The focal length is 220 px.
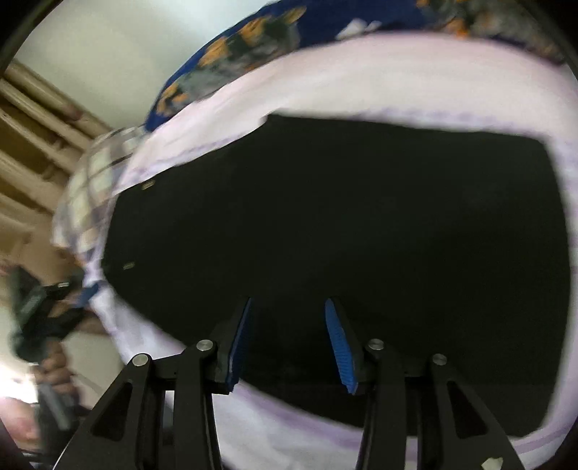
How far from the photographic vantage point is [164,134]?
416 mm

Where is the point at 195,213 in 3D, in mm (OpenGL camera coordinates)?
(-90, 32, -205)

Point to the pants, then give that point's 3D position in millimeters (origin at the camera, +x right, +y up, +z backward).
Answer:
(325, 235), at (25, 7, -146)

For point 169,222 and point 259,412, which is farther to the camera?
point 169,222

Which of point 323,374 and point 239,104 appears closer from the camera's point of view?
point 323,374

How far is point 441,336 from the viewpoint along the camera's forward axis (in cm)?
9.6

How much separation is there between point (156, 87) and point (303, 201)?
77.8cm

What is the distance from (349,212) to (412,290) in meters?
0.066

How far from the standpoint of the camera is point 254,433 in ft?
0.403

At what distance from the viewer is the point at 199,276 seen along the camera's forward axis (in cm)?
18.0

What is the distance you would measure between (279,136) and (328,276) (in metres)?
0.140

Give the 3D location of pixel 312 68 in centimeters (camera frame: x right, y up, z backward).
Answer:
(3.6, 25.6, -24.7)

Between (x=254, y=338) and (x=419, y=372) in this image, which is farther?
(x=254, y=338)

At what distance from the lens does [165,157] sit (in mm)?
358

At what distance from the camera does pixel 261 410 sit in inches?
5.06

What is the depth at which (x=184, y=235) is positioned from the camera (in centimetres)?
20.3

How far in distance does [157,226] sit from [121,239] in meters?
0.092

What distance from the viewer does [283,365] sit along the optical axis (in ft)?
0.428

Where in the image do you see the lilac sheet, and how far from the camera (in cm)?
(397, 83), 17.0 cm
